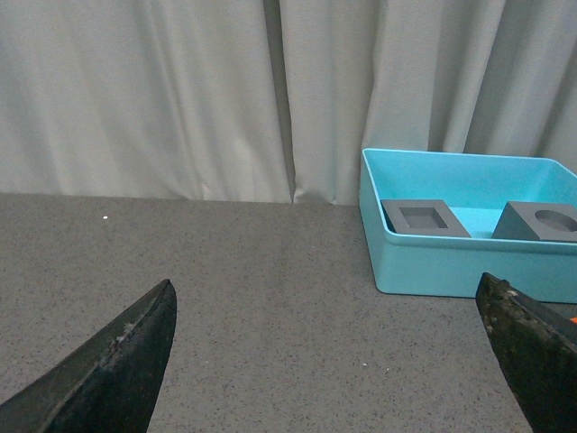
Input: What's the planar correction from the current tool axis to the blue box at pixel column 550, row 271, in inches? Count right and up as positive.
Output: (11.9, -7.7)
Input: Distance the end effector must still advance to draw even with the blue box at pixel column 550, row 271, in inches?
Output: 10.2
